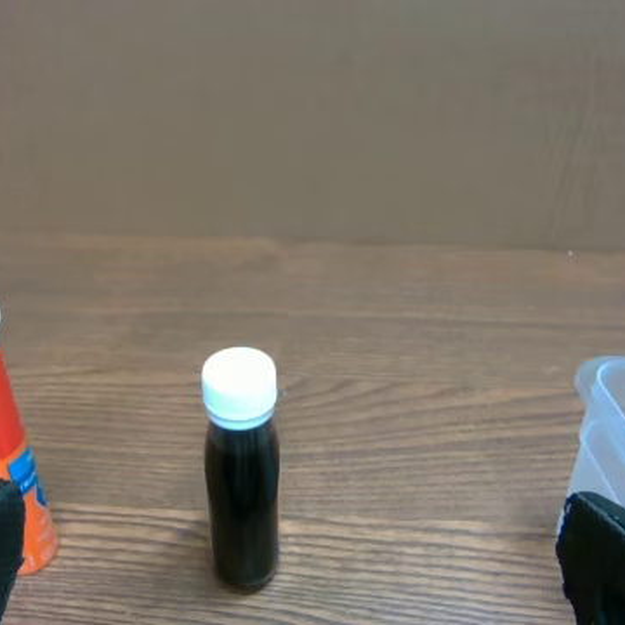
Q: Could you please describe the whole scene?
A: A small dark bottle with a white cap stands on a brown wood-grain surface, with a plain grayish-brown backdrop behind it. An orange and red container with a blue label is partly visible at the left edge, and a translucent plastic container is partly visible at the right edge. Dark gripper tips show in the lower corners.
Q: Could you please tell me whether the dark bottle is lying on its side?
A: No, it's upright.
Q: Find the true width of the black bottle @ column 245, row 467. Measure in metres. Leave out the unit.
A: 0.029
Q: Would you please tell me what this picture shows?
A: It shows a dark bottle with a white cap on a wood-grain surface, between an orange and red container and a translucent plastic container that are both partly out of view.
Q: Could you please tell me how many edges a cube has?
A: Twelve edges.
